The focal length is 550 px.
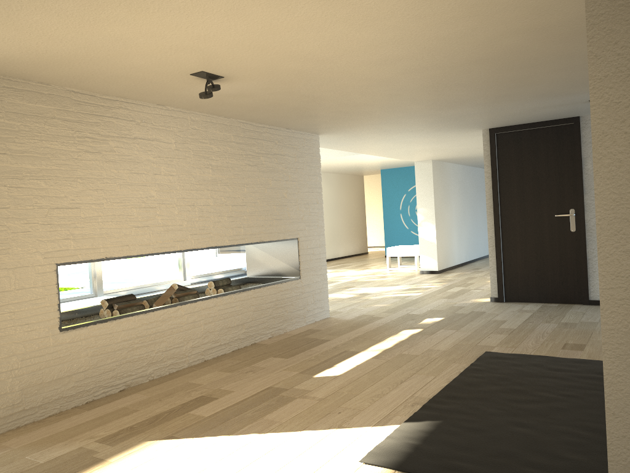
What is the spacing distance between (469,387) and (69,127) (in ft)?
9.44

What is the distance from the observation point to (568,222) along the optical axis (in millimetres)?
5748

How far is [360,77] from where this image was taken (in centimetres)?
353

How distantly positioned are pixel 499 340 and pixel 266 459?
257 centimetres

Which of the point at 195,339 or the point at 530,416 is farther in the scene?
the point at 195,339

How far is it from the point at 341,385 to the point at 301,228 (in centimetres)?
227

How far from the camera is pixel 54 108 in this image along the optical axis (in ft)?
10.8

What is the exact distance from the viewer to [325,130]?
18.3 ft

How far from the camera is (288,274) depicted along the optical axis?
18.0ft

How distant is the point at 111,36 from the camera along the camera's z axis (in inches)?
99.1

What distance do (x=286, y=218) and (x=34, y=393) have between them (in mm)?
2721

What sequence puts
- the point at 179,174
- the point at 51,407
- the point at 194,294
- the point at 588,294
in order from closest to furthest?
the point at 51,407
the point at 179,174
the point at 194,294
the point at 588,294

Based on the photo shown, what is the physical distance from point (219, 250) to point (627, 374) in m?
9.80

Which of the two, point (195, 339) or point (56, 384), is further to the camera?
point (195, 339)

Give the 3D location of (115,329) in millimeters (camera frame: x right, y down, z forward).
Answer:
(-1307, 654, 3582)

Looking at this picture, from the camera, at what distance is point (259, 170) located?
4.94 metres

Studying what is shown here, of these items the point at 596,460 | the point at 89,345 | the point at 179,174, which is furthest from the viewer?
the point at 179,174

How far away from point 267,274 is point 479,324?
2142mm

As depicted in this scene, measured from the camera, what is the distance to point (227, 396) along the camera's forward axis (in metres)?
3.35

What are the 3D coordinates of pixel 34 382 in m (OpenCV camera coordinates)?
(-1.60, 0.87, 3.11)

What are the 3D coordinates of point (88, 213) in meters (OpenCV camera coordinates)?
(-1.43, -0.10, 3.45)

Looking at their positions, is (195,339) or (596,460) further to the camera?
(195,339)

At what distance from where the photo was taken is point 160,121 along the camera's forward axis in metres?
3.98
